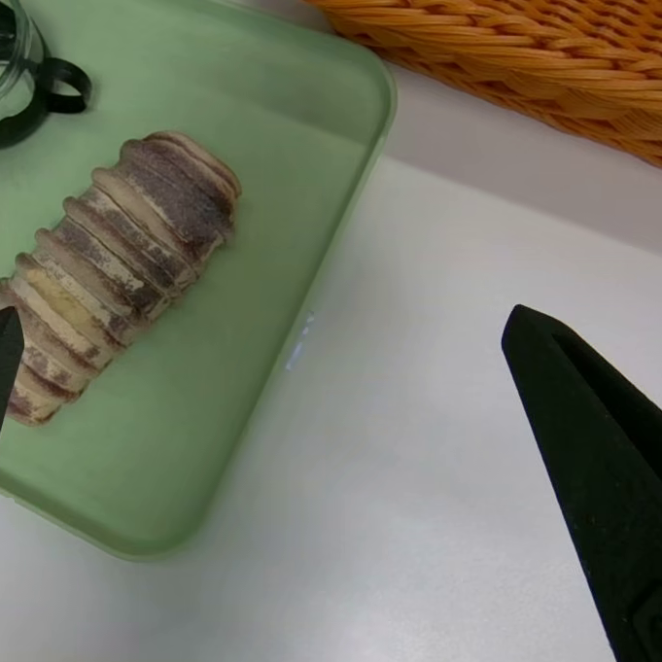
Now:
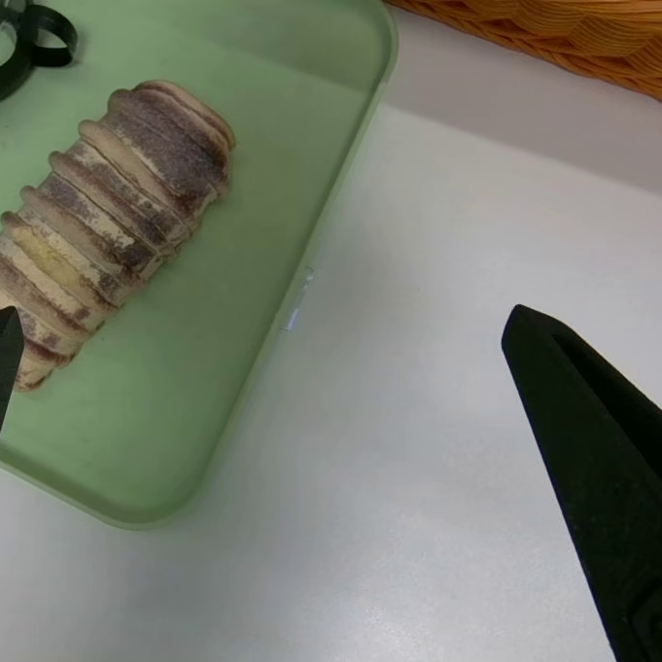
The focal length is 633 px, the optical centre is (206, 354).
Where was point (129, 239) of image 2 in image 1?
[139, 282]
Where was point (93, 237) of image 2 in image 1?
[105, 280]
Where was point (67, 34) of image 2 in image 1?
[82, 84]
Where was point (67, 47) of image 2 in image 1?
[81, 95]
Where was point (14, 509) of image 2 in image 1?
[20, 540]
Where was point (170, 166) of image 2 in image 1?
[179, 214]
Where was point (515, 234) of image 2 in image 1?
[507, 283]
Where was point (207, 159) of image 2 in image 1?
[215, 208]
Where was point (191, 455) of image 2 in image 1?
[194, 489]
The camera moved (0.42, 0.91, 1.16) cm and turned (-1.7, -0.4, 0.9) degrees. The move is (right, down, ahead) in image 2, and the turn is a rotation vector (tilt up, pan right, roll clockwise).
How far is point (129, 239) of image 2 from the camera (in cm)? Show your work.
In image 1: (139, 282)
Lens distortion: small
Corrected for the turn = (139, 282) rotated by (1.7, 0.4, -0.9) degrees = (142, 264)
Shift in y = 264 − 239 = 25 px
Pixels from centre = 264 − 354 = -90 px
Depth = (focal length × move down − pixels from centre × move ahead) / shift = (633 × 0.91 − (-90) × 1.16) / 25 = (576.03 − (-104.4)) / 25 = 680.43 / 25 = 27.2 cm
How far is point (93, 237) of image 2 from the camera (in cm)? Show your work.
In image 1: (105, 280)
Lens distortion: small
Corrected for the turn = (105, 280) rotated by (1.7, 0.4, -0.9) degrees = (108, 263)
Shift in y = 263 − 237 = 26 px
Pixels from centre = 263 − 354 = -91 px
Depth = (focal length × move down − pixels from centre × move ahead) / shift = (633 × 0.91 − (-91) × 1.16) / 26 = (576.03 − (-105.56)) / 26 = 681.59 / 26 = 26.2 cm
